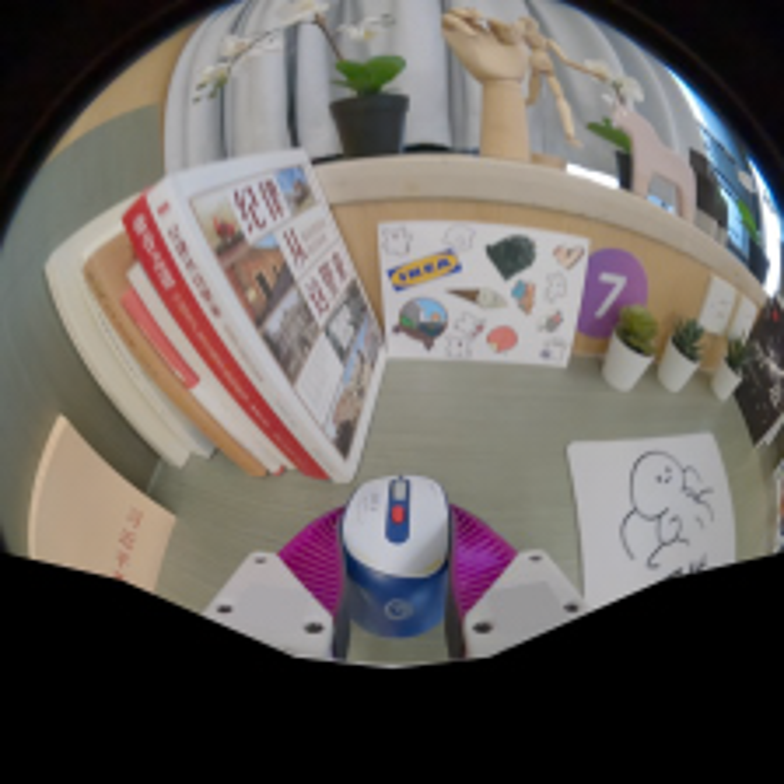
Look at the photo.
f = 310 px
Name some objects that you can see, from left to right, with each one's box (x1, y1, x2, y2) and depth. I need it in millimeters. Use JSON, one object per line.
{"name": "book", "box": [122, 150, 385, 483], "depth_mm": 145}
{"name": "book", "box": [126, 262, 290, 472], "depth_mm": 181}
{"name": "white paper with drawing", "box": [378, 220, 588, 368], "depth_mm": 285}
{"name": "purple round sticker", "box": [578, 248, 648, 340], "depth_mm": 249}
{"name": "small potted succulent", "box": [602, 304, 658, 392], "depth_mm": 250}
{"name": "white orchid black pot", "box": [602, 332, 654, 392], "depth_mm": 263}

